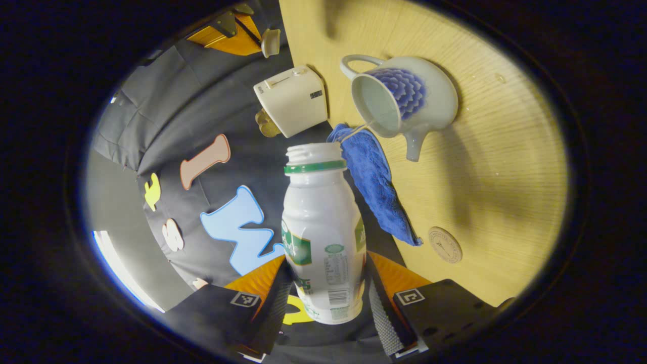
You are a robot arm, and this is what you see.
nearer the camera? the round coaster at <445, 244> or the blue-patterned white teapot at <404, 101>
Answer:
blue-patterned white teapot
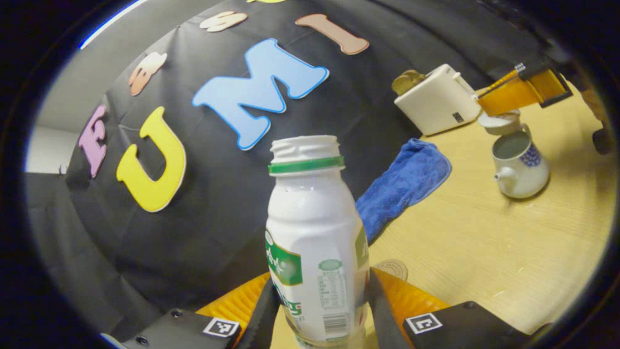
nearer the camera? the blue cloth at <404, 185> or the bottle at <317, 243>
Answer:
bottle
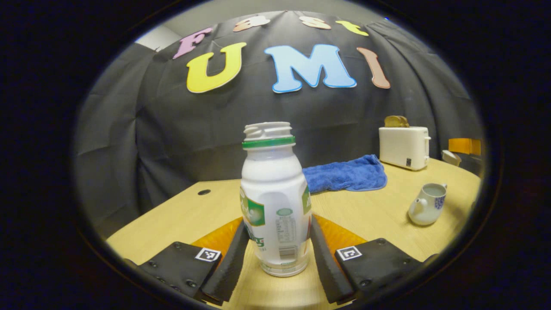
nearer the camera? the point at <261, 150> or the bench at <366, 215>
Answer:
point at <261, 150>
